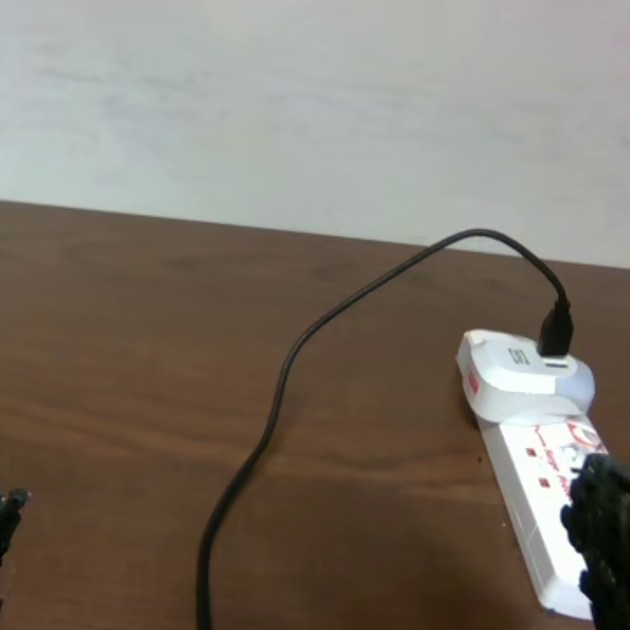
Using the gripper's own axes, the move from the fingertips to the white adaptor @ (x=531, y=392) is 147 mm right, 104 mm down and 204 mm forward.
